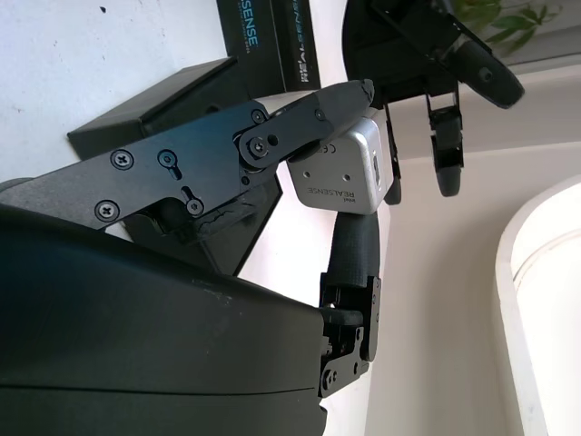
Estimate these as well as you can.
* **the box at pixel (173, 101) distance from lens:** 14 cm
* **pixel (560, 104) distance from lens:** 86 cm
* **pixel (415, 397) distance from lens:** 58 cm
